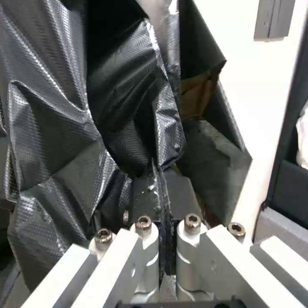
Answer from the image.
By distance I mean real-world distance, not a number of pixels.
I'd like to know the distance between the spot at (243,26) and the spot at (276,50).
roughly 17.6 cm

is the spot at (264,19) behind the spot at (160,154) depth-wise
Yes or no?
yes

How far does the spot at (154,175) sit from the spot at (218,25)?
roughly 41.0 cm

Where along the depth axis is the spot at (283,33), counting from the camera?
roughly 59.8 cm

